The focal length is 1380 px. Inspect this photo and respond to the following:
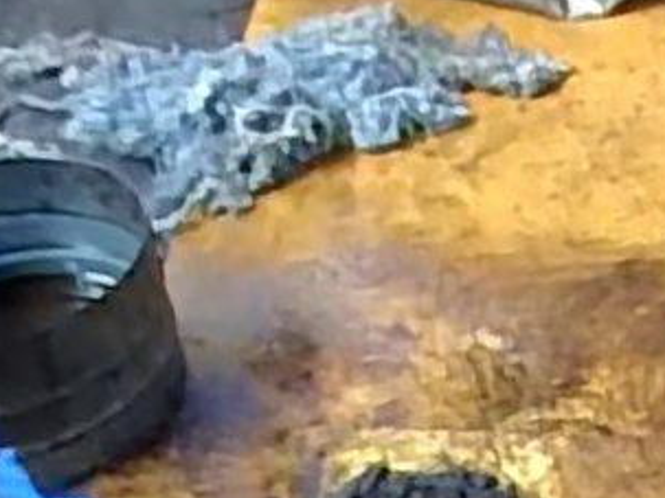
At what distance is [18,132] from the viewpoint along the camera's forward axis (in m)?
1.458

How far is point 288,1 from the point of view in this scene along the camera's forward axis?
1.611 m

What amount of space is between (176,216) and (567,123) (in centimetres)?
41.4

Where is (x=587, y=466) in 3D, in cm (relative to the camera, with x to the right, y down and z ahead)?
(19.7, 16.9, 105.8)

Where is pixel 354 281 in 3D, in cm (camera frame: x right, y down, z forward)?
(2.0, 2.9, 124.7)

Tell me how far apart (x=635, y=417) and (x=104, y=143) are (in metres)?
0.619

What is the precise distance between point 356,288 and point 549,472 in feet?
0.881

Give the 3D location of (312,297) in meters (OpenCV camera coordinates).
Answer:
(-0.016, 0.042, 1.219)

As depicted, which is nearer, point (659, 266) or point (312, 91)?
point (659, 266)

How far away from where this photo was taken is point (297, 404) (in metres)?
1.144

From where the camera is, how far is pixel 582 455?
3.499 feet

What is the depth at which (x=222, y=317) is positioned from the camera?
1.214 meters

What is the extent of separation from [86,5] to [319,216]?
428mm

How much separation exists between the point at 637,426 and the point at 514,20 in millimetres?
602

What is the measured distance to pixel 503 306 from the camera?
1210 mm

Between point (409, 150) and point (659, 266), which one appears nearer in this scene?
point (659, 266)

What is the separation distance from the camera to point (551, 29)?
154.1cm

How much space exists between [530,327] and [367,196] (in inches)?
9.61

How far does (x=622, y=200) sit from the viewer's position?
1330 mm

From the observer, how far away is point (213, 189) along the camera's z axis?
130.9cm
